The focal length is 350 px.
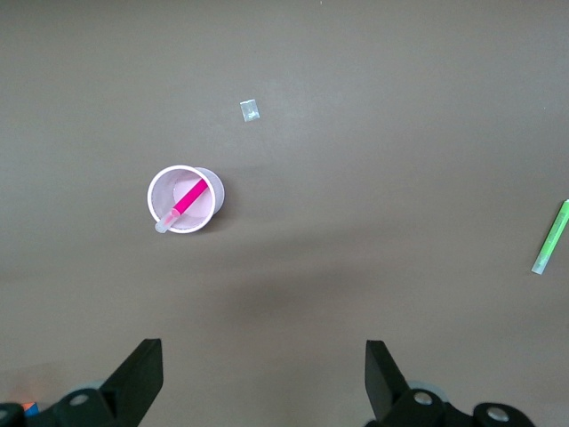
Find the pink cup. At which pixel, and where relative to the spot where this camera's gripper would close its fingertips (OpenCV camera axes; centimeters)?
[153,190], offset (-16.8, -9.8, 29.4)

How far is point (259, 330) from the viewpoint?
58.3cm

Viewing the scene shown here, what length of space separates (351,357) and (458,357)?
0.188 m

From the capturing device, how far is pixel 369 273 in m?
0.567

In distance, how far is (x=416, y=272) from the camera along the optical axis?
568 millimetres

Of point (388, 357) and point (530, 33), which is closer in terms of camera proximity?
point (388, 357)

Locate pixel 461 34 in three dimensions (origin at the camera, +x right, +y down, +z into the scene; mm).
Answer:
(256, -268, 500)

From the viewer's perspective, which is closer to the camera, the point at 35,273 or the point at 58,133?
the point at 58,133

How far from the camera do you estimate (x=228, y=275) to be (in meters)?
0.564

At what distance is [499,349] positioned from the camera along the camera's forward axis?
0.596 meters

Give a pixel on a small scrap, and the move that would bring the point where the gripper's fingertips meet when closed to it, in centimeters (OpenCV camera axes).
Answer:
(249, 111), offset (-4.6, -22.1, 35.2)

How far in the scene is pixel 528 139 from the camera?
530 mm

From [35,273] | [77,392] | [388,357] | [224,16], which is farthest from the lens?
[35,273]

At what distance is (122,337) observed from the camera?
1.910 feet

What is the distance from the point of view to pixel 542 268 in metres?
0.565

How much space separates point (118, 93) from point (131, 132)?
59mm

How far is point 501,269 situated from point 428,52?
1.201ft

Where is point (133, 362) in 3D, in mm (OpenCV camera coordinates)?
(-57, 54, 127)

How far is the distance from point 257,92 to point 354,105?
0.146 metres
